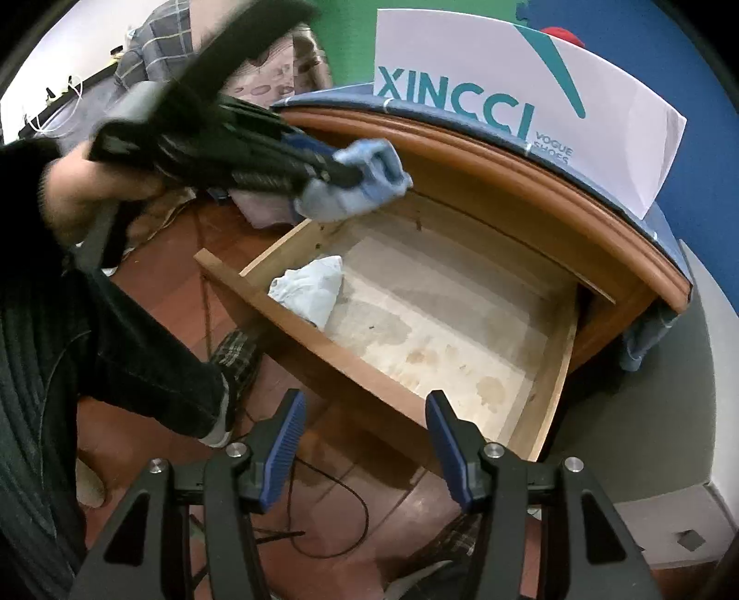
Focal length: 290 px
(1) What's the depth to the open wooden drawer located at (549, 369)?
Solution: approx. 27 cm
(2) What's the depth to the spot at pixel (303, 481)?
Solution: approx. 46 cm
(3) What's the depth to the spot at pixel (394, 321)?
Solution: approx. 35 cm
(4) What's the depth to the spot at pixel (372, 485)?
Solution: approx. 46 cm
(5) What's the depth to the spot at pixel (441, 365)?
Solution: approx. 32 cm
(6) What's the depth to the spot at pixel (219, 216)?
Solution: approx. 91 cm
